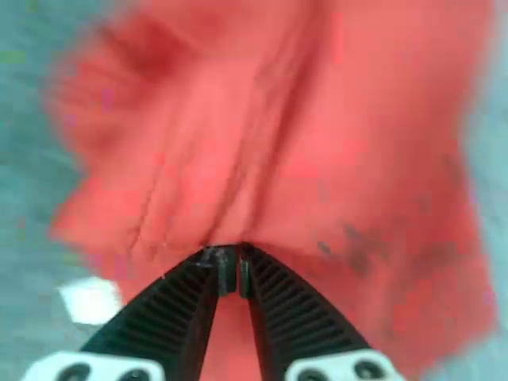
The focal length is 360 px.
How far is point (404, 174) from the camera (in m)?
0.138
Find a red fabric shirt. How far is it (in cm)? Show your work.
Position in the image: (284, 126)
Edges: (77, 188), (467, 188)
Span in pixels = 467 - 77 = 390 px
Real span ≈ 14.9 cm
Depth = focal length · real span / span in pixels = 360 · 14.9 / 390 = 13.8 cm
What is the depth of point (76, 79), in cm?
11.7
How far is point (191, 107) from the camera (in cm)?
12.1
